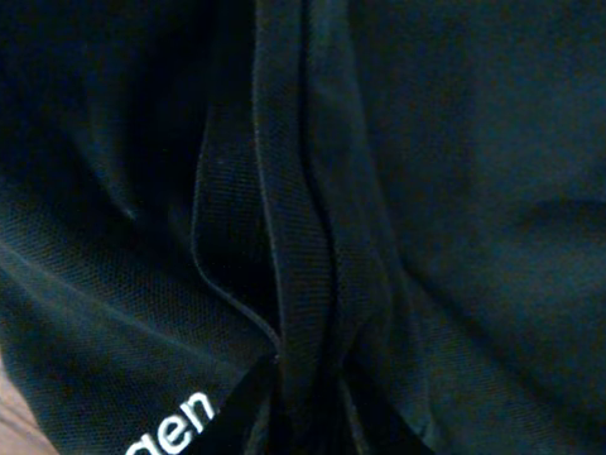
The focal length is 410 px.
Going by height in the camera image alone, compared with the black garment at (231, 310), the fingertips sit lower.
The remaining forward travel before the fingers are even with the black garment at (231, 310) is 0.029 m.
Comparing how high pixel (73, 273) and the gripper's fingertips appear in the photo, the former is higher.
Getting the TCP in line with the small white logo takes 0.038 m left and 0.035 m down.
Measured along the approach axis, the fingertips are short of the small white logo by 0.011 m.
